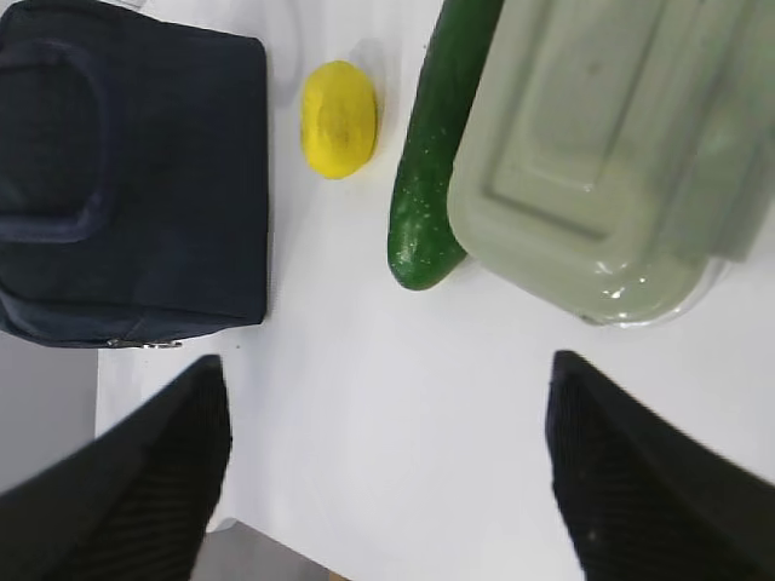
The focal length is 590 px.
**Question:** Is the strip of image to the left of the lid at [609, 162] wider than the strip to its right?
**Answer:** yes

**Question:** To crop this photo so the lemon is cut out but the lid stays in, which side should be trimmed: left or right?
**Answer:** left

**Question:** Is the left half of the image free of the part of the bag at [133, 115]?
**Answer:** no

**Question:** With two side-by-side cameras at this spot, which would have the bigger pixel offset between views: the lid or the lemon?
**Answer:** the lid

